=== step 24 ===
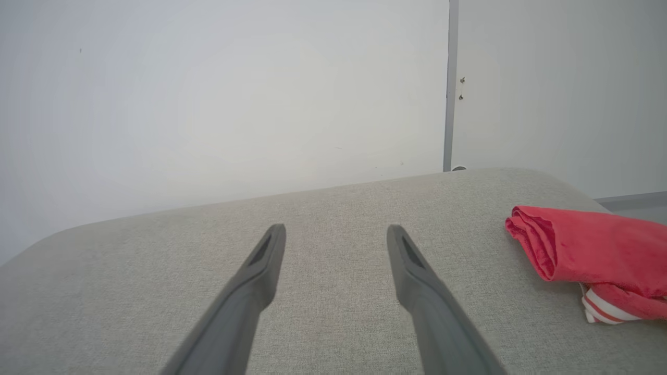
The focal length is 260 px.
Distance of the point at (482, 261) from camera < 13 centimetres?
No
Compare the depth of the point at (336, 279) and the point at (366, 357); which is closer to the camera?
The point at (366, 357)
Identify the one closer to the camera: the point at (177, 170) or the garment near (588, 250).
The garment near (588, 250)
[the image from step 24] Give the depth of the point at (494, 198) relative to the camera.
35.8 centimetres
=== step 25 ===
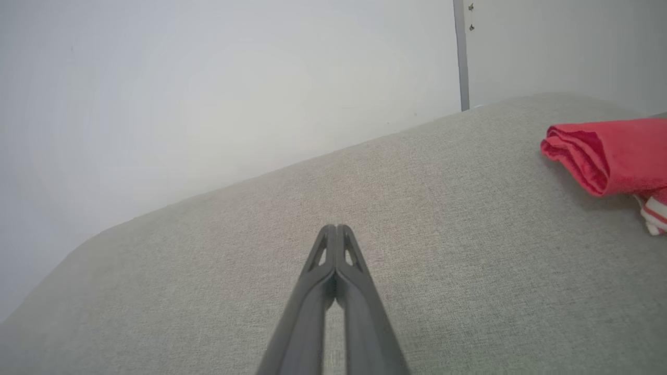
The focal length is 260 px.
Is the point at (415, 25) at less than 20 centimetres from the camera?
No
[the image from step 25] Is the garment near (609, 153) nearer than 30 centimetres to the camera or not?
Yes
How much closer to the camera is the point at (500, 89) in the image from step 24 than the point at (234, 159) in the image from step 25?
10.9 centimetres
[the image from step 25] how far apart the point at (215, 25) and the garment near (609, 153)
63.1 centimetres
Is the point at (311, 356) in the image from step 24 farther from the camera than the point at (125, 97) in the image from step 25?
No
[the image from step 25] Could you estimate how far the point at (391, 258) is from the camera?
22.6 centimetres
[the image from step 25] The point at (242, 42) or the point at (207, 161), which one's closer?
The point at (242, 42)
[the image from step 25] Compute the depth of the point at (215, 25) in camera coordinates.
50.9 centimetres
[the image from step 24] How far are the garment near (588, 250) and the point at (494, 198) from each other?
15.8 centimetres
